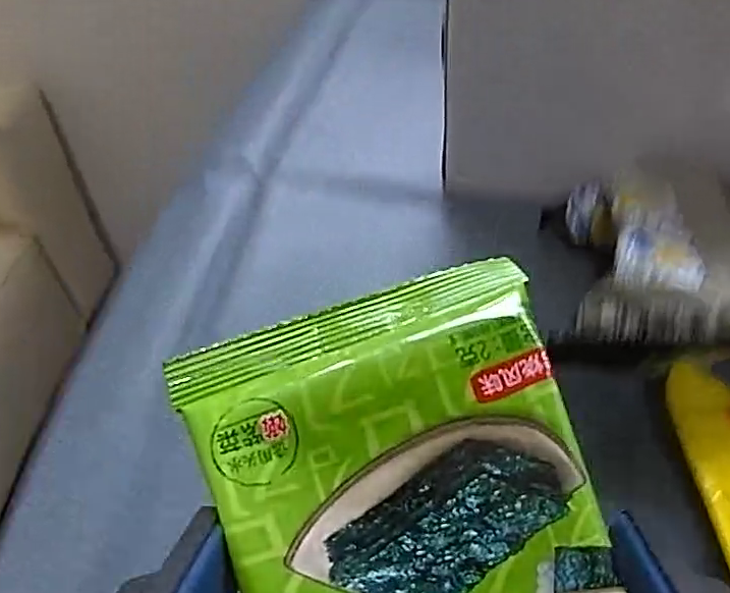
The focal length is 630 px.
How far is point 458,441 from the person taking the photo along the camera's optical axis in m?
0.11

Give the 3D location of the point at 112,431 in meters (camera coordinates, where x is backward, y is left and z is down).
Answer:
(-0.178, 0.078, 0.040)

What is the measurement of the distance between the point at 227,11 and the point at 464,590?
0.54 meters

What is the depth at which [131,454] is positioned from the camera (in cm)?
17.3

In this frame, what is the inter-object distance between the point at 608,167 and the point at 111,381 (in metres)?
0.19

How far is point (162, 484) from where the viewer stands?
6.54 inches

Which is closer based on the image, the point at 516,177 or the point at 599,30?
the point at 599,30

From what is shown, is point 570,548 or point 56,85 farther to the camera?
point 56,85

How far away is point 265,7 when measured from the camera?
1.664 ft

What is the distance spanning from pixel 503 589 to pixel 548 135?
0.523 ft

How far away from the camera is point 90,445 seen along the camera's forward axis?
0.575ft

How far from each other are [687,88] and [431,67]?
5.69 inches

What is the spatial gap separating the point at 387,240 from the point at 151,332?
0.09m

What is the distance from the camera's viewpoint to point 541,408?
0.353 ft

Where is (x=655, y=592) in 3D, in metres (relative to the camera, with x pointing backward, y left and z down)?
(-0.082, -0.045, 0.046)

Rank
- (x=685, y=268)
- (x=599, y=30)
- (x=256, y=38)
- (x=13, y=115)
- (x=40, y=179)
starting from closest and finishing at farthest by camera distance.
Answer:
1. (x=685, y=268)
2. (x=599, y=30)
3. (x=256, y=38)
4. (x=13, y=115)
5. (x=40, y=179)

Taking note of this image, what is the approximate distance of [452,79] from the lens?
0.653 feet

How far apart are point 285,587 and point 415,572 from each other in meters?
0.02

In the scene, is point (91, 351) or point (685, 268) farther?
point (91, 351)

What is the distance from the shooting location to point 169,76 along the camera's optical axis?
1.924 ft

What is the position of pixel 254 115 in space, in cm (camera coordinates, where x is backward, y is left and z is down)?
(-27.8, 5.2, -8.3)

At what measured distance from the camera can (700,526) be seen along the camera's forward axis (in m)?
0.14

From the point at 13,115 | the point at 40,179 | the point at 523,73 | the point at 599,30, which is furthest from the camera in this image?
the point at 40,179
